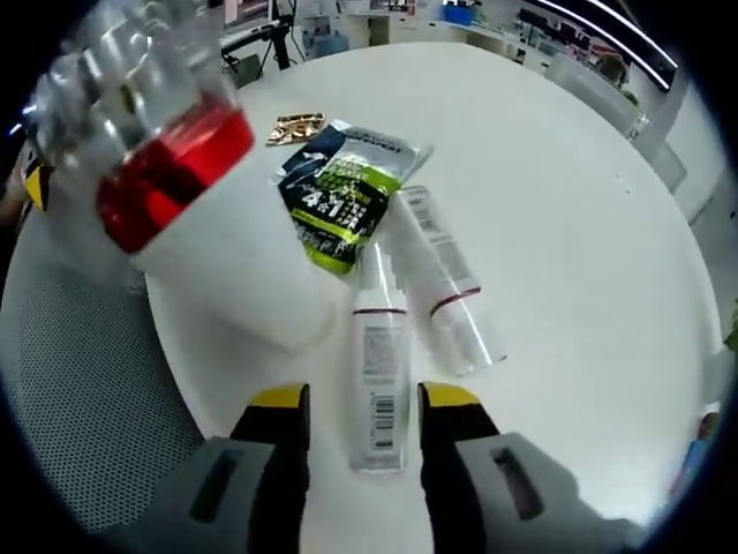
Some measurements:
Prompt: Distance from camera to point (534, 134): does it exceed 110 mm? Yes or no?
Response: Yes

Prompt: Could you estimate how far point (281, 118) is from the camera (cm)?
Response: 25.2

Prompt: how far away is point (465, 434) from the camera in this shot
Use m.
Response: 0.063

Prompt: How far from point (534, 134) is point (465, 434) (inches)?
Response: 14.4

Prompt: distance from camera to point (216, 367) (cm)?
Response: 13.1

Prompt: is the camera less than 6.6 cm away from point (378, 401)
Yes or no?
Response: No

